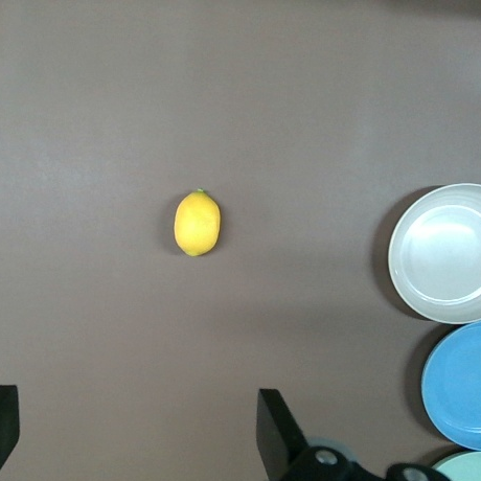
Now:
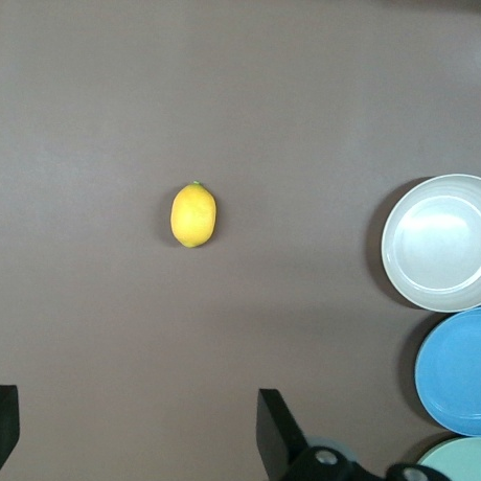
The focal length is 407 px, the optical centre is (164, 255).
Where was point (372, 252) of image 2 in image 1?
[379, 262]
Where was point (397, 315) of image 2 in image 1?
[404, 325]
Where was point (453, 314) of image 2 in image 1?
[461, 325]
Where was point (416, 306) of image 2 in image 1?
[423, 317]
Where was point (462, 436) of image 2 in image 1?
[470, 450]
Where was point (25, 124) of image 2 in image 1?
[27, 129]
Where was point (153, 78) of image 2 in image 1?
[157, 84]
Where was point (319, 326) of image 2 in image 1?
[324, 337]
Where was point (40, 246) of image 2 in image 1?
[41, 253]
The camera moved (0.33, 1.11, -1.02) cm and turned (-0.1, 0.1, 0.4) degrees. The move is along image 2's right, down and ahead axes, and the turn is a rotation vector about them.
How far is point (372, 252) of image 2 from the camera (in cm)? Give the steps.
Match in image 1: (379, 262)
Lens distortion: small
Without the rotation = (379, 262) rotated by (0.1, -0.1, -0.4) degrees = (378, 260)
Disparity in y = 260 - 252 = 8 px, too small to triangulate
Depth ~ 60.5 cm
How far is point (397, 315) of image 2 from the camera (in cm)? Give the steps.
Match in image 1: (404, 325)
Lens distortion: small
Without the rotation = (404, 325) rotated by (0.1, -0.1, -0.4) degrees = (403, 323)
Disparity in y = 323 - 315 = 8 px, too small to triangulate
Depth ~ 61.3 cm
